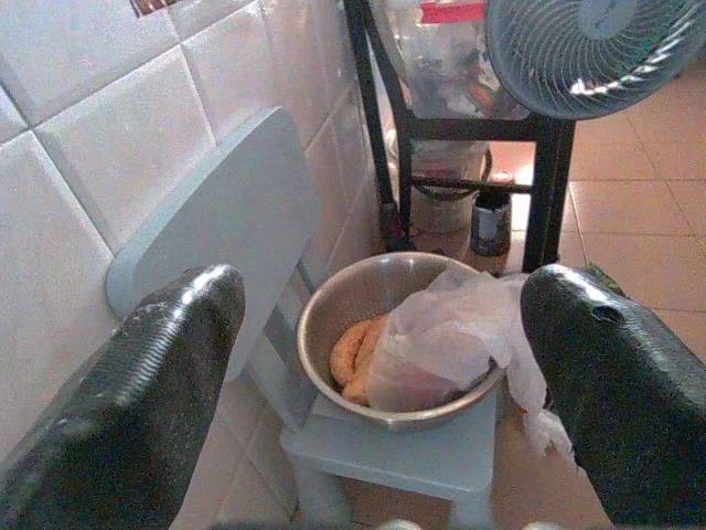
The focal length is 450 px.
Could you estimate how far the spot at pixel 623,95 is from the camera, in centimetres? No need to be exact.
53 centimetres
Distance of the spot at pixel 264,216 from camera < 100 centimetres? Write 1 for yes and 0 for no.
1
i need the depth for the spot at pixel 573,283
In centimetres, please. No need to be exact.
8 centimetres
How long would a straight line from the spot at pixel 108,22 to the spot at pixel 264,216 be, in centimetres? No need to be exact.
25 centimetres
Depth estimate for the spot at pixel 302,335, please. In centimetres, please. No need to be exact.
62 centimetres
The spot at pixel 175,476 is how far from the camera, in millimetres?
70 millimetres
